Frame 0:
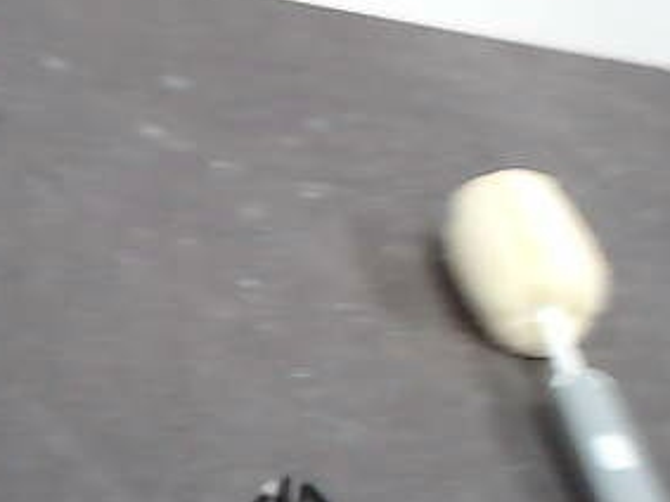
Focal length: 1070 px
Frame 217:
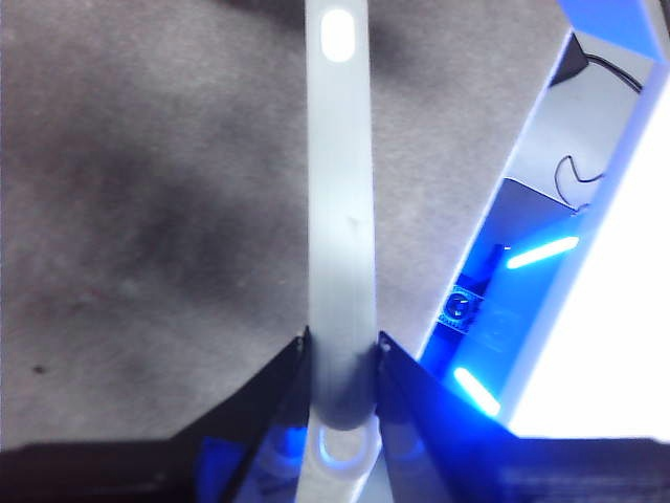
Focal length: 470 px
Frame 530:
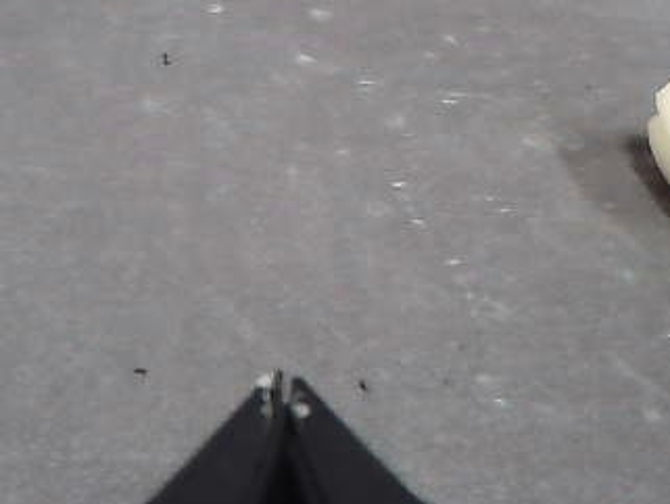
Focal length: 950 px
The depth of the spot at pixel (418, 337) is 33.6 centimetres.
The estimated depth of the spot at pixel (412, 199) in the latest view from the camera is 41.4 centimetres.
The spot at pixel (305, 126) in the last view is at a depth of 45.8 centimetres.
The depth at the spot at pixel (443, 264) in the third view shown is 37.5 centimetres.
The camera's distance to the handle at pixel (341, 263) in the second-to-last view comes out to 11.7 centimetres.
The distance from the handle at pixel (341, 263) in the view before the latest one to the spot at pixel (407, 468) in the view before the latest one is 4.8 centimetres.
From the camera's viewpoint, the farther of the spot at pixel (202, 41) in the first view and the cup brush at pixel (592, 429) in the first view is the spot at pixel (202, 41) in the first view.
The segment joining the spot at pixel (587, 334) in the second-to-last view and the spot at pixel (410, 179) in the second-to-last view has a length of 11.2 centimetres.
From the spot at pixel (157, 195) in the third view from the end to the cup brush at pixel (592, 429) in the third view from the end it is 21.1 centimetres.
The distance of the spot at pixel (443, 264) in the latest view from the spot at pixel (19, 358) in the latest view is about 16.4 centimetres.
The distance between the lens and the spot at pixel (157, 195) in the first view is 46.6 centimetres.
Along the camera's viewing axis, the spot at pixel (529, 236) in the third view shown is 39.9 centimetres out.
